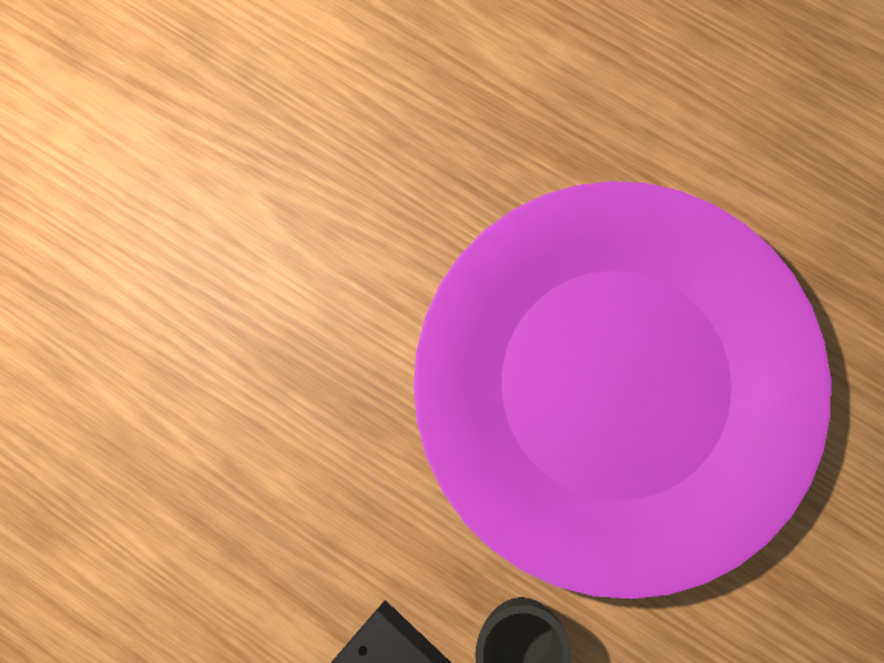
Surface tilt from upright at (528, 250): 65°
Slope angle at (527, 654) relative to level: 0°
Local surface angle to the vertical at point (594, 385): 90°
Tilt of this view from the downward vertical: 8°
